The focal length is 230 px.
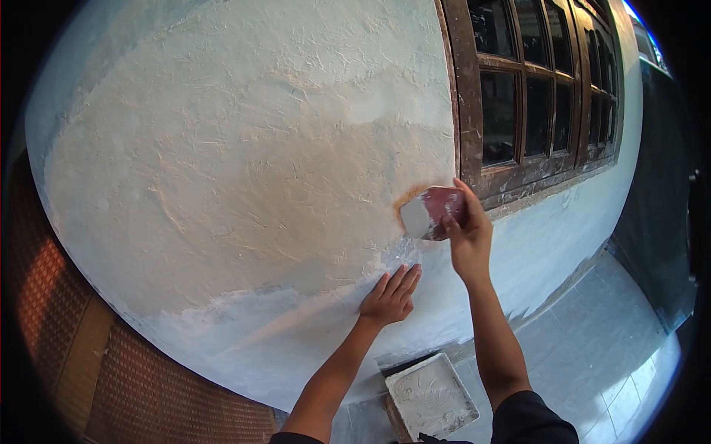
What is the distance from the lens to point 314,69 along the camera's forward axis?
0.209 m

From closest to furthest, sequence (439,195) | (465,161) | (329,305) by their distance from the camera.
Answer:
(439,195), (465,161), (329,305)

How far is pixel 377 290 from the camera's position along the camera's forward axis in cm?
43.5

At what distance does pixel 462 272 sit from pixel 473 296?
0.049m

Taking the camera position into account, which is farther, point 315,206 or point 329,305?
point 329,305

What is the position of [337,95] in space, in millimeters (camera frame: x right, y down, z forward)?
(-20, -155, 235)

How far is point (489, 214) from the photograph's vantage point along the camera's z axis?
433mm

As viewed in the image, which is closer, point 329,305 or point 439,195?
point 439,195

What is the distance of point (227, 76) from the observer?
0.186m

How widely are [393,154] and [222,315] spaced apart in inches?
18.29

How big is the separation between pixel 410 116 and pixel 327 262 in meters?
0.262

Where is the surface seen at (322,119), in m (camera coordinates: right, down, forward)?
(-0.039, -0.129, 0.248)

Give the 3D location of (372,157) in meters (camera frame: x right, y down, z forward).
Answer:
(0.023, -0.093, 0.292)

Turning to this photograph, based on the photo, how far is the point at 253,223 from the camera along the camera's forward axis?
30.5cm

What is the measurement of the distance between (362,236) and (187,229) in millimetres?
283

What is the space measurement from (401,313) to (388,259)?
14.6 centimetres

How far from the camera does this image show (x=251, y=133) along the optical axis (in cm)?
23.5

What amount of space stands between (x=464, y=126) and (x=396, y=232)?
218 mm

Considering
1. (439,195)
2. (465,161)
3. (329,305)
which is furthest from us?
(329,305)

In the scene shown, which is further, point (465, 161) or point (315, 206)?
point (465, 161)

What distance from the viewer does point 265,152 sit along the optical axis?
0.254m

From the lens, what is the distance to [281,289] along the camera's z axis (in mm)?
396

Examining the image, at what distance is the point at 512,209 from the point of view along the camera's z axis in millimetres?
429
